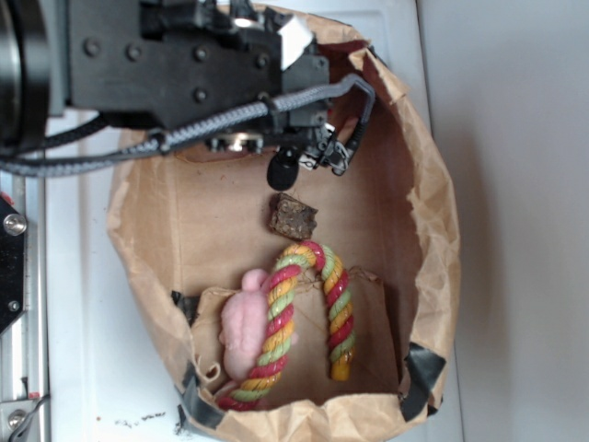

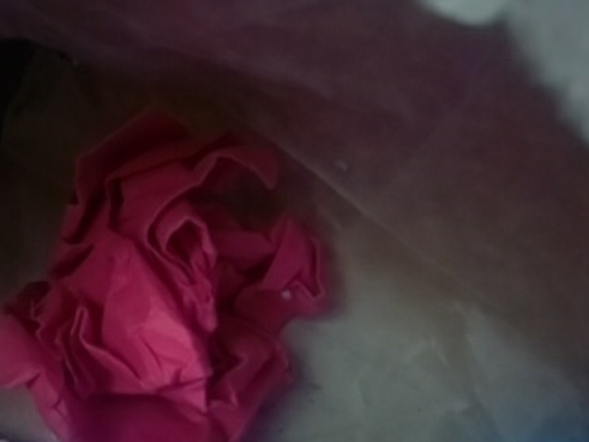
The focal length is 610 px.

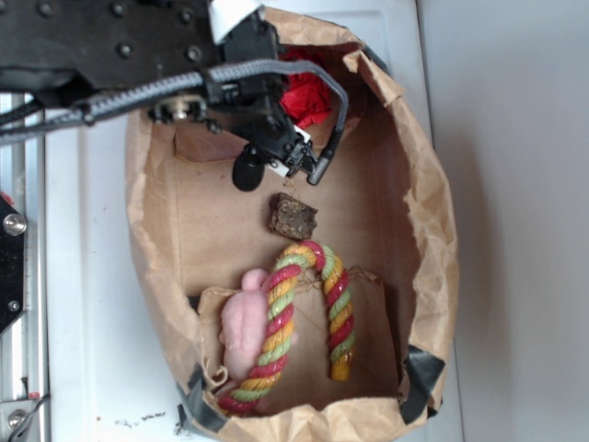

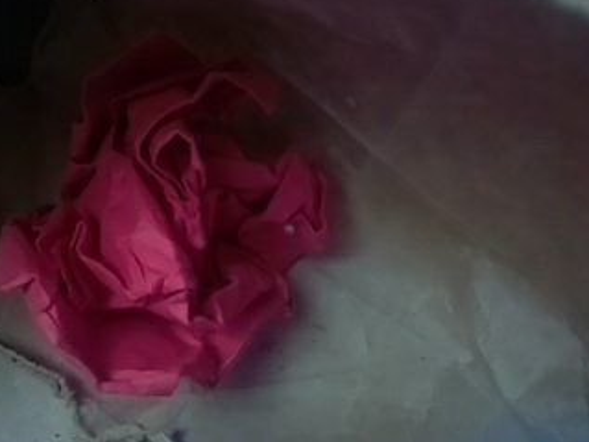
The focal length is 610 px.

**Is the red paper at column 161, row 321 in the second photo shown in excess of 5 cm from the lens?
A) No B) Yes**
B) Yes

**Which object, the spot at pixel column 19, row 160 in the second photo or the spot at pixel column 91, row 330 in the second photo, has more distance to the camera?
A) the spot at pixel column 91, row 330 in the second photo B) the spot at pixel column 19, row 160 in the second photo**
B) the spot at pixel column 19, row 160 in the second photo

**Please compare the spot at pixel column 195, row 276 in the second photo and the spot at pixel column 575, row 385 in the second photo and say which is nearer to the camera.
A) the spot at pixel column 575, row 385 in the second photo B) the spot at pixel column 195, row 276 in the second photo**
B) the spot at pixel column 195, row 276 in the second photo

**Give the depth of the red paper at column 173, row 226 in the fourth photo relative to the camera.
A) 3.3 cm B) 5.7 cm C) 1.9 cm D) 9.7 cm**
D) 9.7 cm

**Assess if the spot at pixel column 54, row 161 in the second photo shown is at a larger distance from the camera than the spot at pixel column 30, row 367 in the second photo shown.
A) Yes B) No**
A) Yes

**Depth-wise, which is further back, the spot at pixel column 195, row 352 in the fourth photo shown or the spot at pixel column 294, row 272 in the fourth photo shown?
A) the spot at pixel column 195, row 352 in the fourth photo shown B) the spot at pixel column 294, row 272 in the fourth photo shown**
B) the spot at pixel column 294, row 272 in the fourth photo shown

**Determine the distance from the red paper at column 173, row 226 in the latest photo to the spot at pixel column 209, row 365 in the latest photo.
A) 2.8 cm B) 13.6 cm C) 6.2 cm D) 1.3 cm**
A) 2.8 cm

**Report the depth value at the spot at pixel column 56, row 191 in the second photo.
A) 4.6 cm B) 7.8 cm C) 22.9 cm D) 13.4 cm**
D) 13.4 cm

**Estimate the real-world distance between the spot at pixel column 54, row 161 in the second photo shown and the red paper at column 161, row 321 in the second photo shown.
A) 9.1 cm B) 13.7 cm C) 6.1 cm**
C) 6.1 cm

